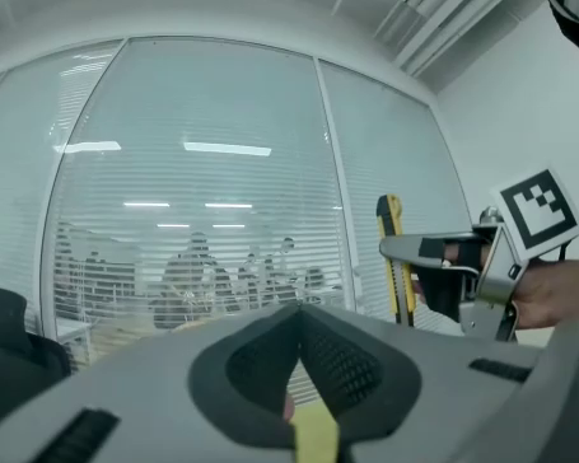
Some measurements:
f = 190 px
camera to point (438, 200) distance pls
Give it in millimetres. Its depth is about 947 mm.
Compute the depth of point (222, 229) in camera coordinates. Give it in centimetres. Estimated at 58.2 cm.
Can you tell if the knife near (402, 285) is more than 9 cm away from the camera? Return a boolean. true
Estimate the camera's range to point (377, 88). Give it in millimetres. Its depth is about 987 mm.
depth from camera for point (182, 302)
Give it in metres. 0.516 m or so.
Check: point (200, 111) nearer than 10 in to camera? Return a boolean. false
